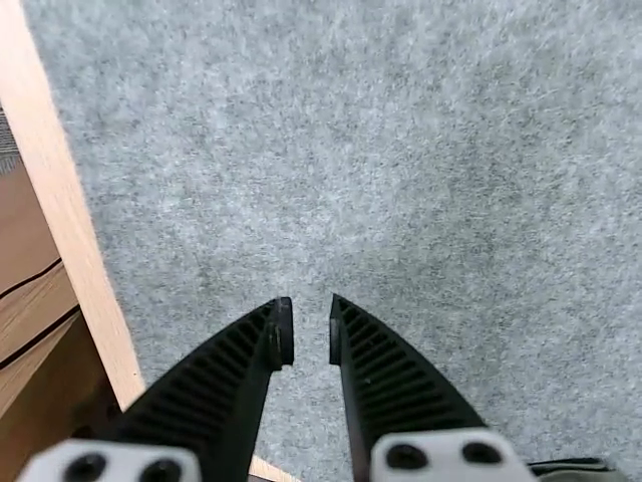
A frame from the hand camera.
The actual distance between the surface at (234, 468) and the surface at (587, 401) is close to 22.7 cm.
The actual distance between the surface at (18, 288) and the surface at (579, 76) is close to 43.0 cm.
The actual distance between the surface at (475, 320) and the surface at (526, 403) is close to 6.5 cm.
